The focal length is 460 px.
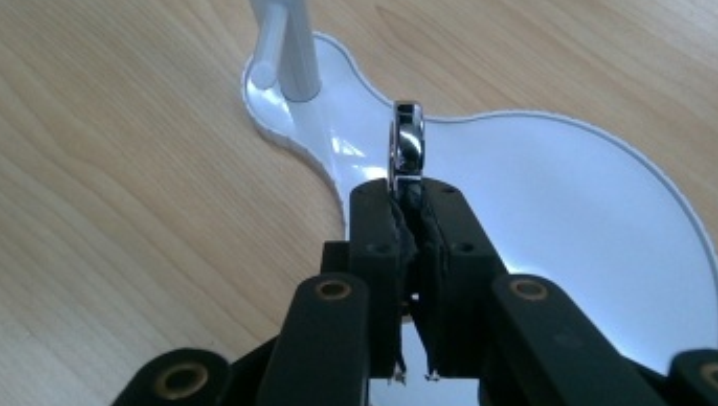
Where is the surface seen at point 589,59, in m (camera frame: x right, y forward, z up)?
(0.123, 0.238, 0.076)

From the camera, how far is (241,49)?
9.53 inches

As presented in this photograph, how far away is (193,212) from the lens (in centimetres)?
22.3

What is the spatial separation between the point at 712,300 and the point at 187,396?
22.8cm

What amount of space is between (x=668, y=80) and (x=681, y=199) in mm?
71

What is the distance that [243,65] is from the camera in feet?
0.787

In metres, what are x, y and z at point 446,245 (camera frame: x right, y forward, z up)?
(0.015, 0.080, -0.007)

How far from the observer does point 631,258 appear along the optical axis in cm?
20.3

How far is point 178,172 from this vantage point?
0.747 ft

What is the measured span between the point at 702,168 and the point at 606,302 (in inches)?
3.60

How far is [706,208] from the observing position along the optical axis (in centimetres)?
22.0

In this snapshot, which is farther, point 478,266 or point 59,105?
point 59,105

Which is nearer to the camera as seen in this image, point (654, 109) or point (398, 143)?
point (398, 143)

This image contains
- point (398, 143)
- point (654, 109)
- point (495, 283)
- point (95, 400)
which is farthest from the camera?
point (654, 109)

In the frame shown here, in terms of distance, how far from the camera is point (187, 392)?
0.181ft

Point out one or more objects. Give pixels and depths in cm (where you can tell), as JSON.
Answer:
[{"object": "small silver ring", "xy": [400, 145]}, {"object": "post", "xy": [281, 24], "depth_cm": 13.8}]

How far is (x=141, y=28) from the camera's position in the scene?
246mm

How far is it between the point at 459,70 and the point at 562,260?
0.109 meters
